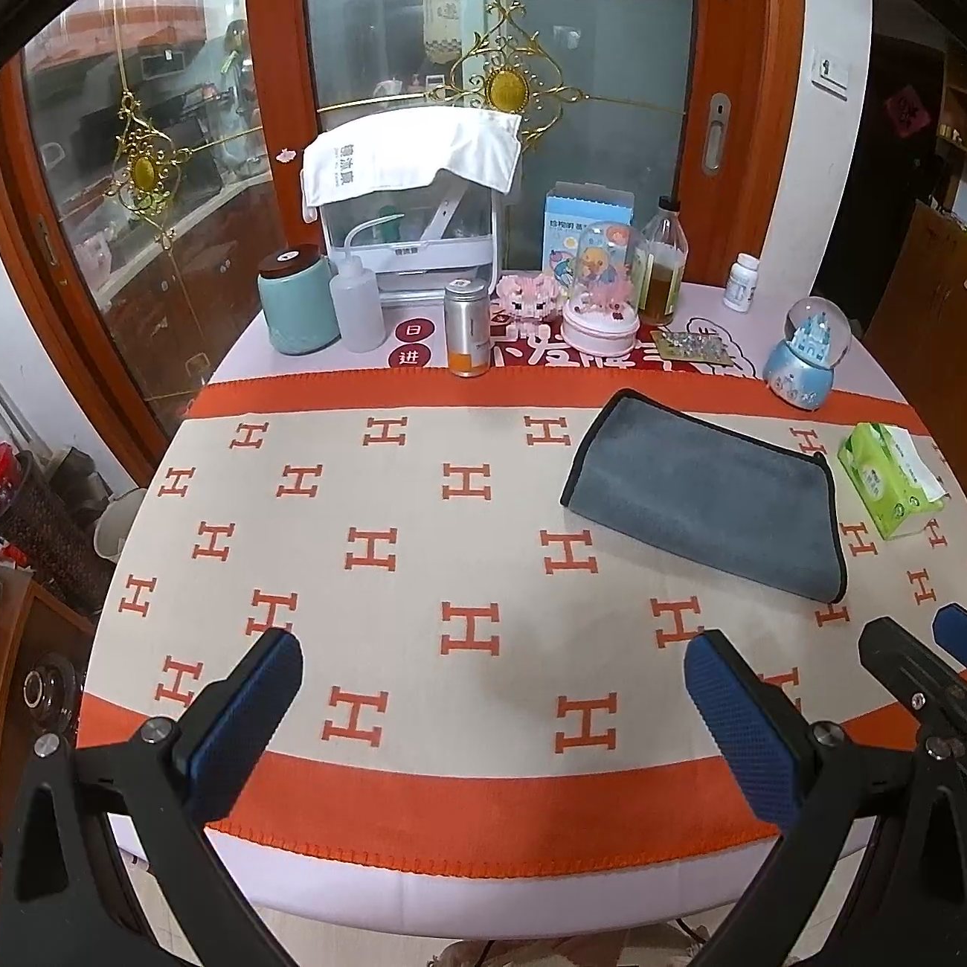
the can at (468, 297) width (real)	5.1 centimetres
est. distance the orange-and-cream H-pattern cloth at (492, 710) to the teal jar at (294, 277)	53.7 centimetres
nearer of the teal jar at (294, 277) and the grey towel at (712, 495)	the grey towel
